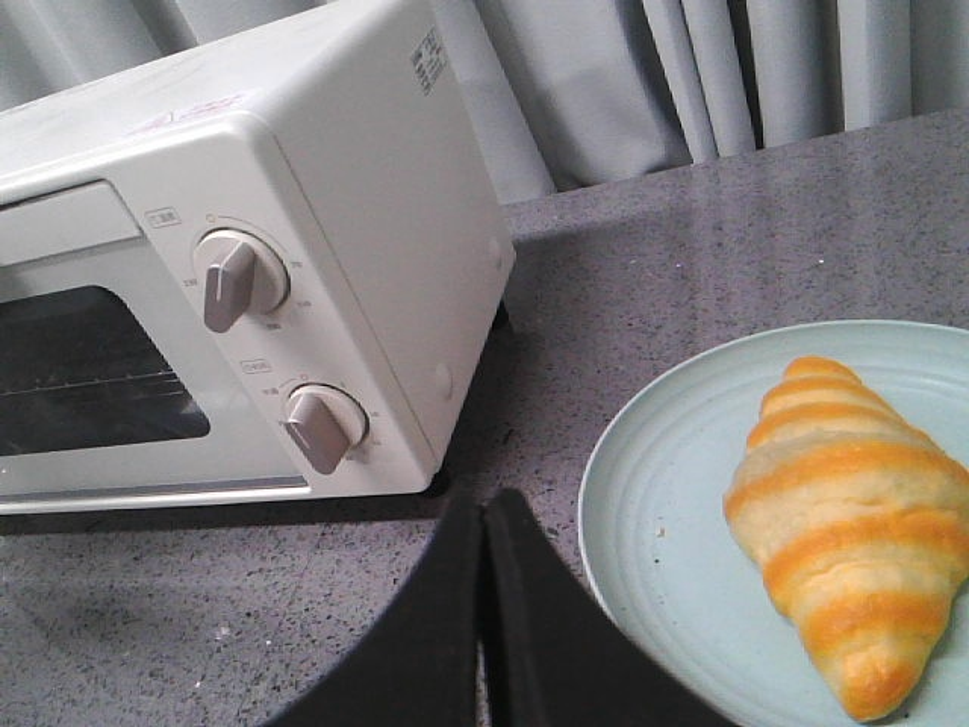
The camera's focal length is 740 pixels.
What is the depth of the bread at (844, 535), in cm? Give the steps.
Actual span ≈ 7.8 cm
Endpoints: (779, 612), (929, 437)
Apparent span = √((929 − 779)² + (612 − 437)²) = 230 px
Depth = focal length × actual span ÷ apparent span = 740 × 7.8 ÷ 230 = 25.1 cm
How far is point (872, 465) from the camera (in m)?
0.243
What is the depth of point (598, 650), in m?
0.072
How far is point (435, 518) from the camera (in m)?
0.364
